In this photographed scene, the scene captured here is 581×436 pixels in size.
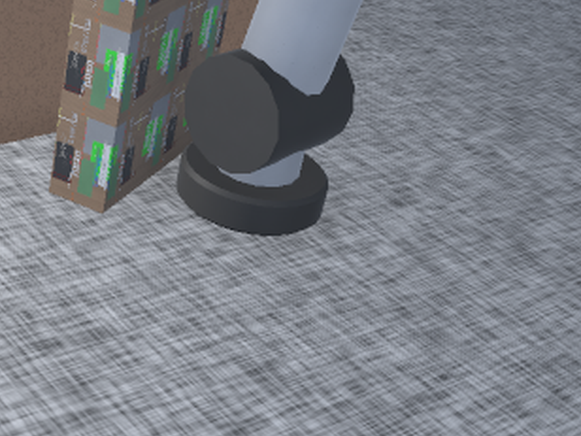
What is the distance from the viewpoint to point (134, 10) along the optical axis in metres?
0.905

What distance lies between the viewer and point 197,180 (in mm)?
1012

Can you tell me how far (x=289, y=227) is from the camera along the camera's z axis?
1.019 metres

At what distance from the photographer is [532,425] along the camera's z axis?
33.98 inches

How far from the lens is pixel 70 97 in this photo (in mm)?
957

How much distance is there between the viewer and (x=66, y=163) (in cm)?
98.4

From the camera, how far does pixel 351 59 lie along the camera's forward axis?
1.437m

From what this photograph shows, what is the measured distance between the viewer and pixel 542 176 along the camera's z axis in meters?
1.249
